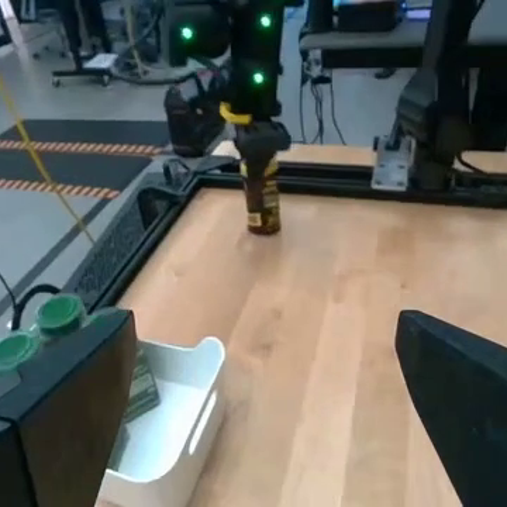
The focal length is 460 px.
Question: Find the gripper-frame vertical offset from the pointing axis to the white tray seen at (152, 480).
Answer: 19.2 centimeters down

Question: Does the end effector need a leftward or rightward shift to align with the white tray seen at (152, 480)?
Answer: left

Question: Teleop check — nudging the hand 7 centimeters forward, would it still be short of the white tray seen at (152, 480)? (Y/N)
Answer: Y

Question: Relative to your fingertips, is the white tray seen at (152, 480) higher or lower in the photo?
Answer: lower

